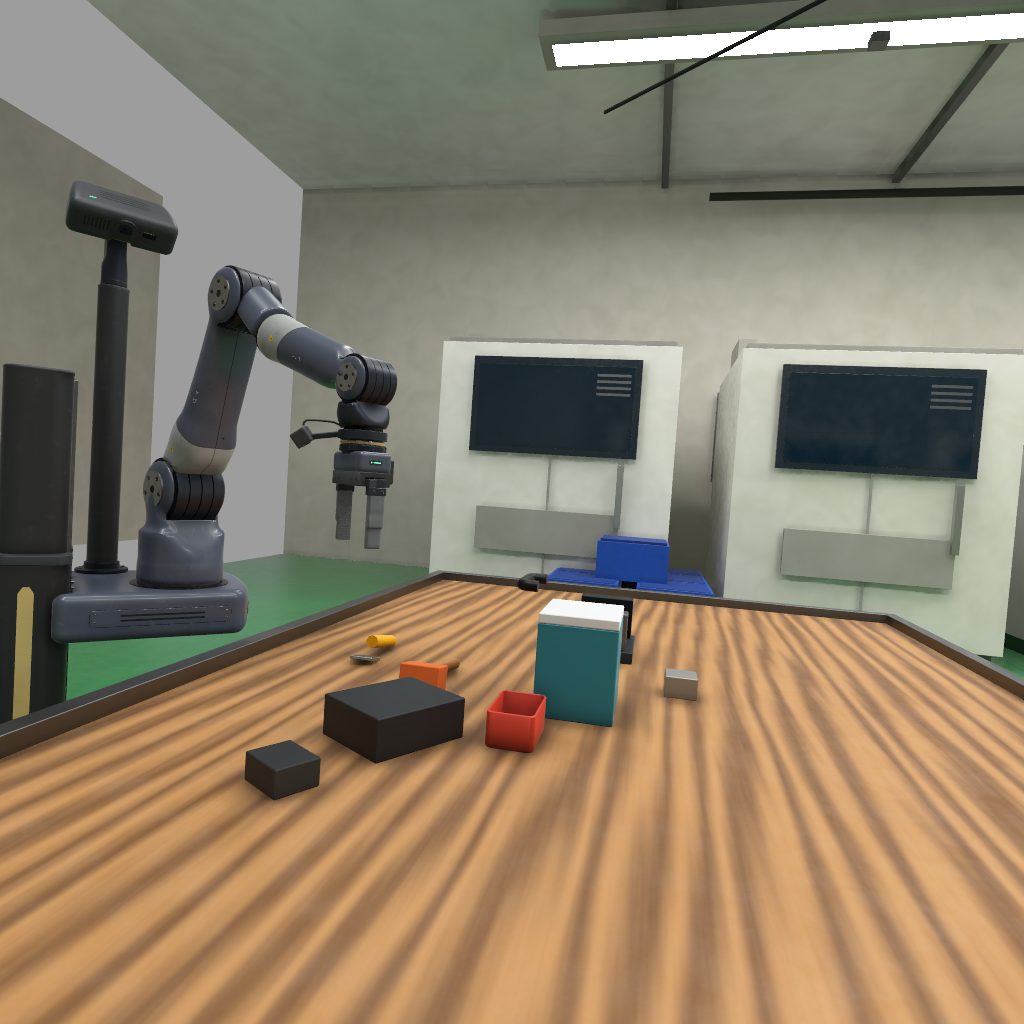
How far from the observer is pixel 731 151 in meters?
7.193

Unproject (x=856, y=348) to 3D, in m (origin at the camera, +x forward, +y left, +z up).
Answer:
(5.007, -2.571, 1.220)

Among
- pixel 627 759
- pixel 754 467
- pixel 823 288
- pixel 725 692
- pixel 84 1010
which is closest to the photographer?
pixel 84 1010

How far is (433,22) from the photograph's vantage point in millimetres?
5482

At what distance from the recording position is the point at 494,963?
17.39 inches

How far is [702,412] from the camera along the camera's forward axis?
7923 mm

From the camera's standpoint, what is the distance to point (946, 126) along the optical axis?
6460mm

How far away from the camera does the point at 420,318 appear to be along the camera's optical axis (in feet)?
28.247

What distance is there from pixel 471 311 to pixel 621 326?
1.893m

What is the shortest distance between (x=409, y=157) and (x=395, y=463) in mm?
3630

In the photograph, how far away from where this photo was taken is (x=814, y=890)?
550mm

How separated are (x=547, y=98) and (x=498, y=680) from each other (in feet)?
22.471

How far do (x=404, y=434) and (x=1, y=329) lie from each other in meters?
4.535

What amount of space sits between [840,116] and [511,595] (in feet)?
22.303

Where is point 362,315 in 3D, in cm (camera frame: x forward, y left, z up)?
(877.2, 195.4, 256.9)

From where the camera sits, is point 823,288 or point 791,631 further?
point 823,288

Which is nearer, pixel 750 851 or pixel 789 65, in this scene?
pixel 750 851

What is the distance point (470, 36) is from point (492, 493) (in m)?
3.836

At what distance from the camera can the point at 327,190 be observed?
28.965 ft

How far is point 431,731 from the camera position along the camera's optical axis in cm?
78.9

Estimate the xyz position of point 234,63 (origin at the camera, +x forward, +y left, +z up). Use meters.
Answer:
(6.224, 2.574, 4.160)

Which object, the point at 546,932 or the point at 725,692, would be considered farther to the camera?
the point at 725,692

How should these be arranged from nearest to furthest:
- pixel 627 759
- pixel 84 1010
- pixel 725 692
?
pixel 84 1010 → pixel 627 759 → pixel 725 692
